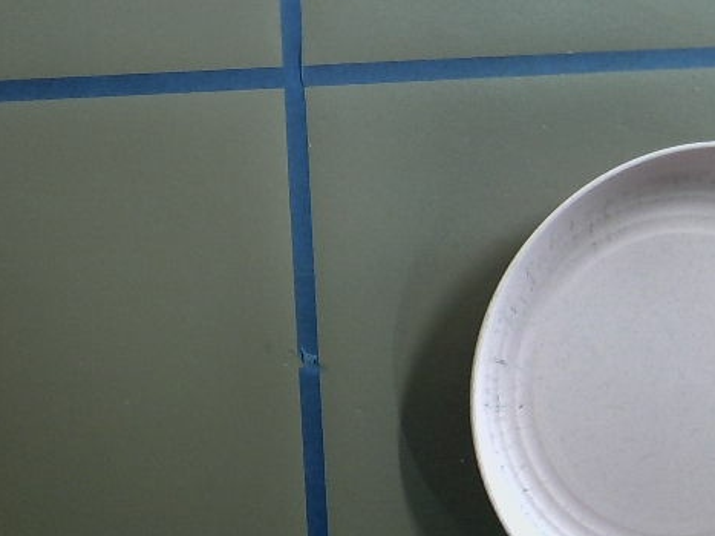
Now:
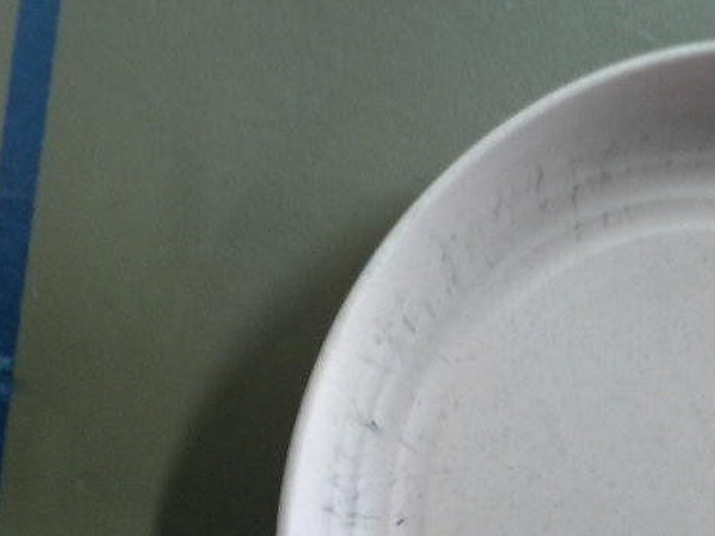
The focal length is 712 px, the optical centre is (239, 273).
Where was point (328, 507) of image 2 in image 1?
[486, 404]
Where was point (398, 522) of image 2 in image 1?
[520, 407]
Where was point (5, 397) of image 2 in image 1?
[317, 374]
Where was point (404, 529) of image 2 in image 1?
[523, 409]
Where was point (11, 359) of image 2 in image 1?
[316, 355]
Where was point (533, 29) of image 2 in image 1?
[559, 136]
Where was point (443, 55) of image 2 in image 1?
[512, 160]
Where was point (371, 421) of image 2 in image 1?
[501, 360]
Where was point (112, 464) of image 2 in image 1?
[374, 398]
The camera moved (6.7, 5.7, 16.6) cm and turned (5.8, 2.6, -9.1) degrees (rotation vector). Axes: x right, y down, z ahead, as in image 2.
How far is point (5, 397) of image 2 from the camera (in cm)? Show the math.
Same point in image 1: (317, 374)
Lens distortion: small
Without the rotation = (317, 374) rotated by (-5.8, -2.6, 9.1) degrees = (263, 457)
Disparity in x = 263 - 5 = 258 px
Pixels from centre = 263 - 239 = 24 px
Depth = (focal length * move right - pixels from centre * move ahead) / disparity = (712 * 6.7 - 24 * 16.6) / 258 = (4770.4 - 398.4) / 258 = 4372 / 258 = 16.9 cm
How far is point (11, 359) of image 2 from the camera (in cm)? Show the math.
Same point in image 1: (316, 355)
Lens distortion: small
Without the rotation = (316, 355) rotated by (-5.8, -2.6, 9.1) degrees = (265, 437)
Disparity in x = 265 - 11 = 254 px
Pixels from centre = 265 - 239 = 26 px
Depth = (focal length * move right - pixels from centre * move ahead) / disparity = (712 * 6.7 - 26 * 16.6) / 254 = (4770.4 - 431.6) / 254 = 4338.8 / 254 = 17.1 cm
